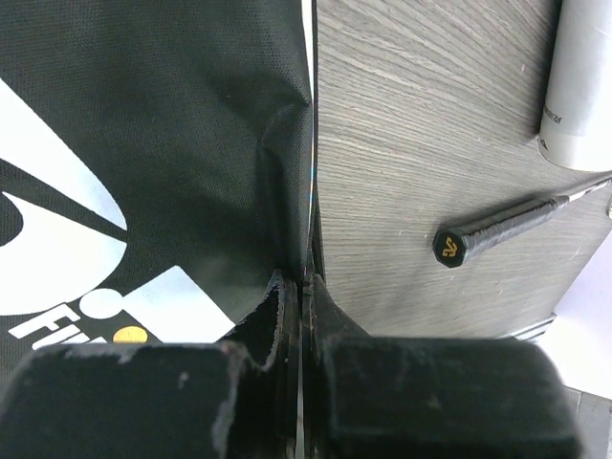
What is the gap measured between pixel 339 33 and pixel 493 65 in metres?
0.125

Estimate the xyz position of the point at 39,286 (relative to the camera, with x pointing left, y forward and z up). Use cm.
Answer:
(10.3, 14.3, -2.1)

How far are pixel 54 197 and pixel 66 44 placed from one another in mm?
52

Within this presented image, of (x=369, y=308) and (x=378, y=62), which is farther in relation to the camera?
(x=369, y=308)

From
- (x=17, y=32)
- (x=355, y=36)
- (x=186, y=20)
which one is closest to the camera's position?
(x=17, y=32)

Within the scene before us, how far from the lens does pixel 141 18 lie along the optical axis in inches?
4.61

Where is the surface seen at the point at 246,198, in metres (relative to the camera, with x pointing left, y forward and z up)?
(0.028, 0.172, 0.015)

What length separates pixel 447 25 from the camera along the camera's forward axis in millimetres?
188

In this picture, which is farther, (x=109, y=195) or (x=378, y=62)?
(x=378, y=62)

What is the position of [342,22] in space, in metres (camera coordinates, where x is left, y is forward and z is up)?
(-0.015, 0.154, 0.087)

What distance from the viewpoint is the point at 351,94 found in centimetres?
17.6

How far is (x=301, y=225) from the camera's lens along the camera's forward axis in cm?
15.8

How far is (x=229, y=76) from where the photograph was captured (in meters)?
0.141

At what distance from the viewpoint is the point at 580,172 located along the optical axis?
1.369 feet

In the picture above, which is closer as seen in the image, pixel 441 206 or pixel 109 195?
pixel 109 195

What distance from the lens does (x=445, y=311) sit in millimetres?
391

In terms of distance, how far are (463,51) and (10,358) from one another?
0.259 meters

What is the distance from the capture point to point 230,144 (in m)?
0.156

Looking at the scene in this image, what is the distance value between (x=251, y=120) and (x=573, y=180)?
1.358ft

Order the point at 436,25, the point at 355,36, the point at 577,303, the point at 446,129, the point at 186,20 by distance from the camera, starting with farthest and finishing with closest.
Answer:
the point at 577,303 → the point at 446,129 → the point at 436,25 → the point at 355,36 → the point at 186,20

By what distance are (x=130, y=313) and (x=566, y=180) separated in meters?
0.439

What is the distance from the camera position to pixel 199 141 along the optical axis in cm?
14.9

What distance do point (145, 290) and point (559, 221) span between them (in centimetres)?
48.6
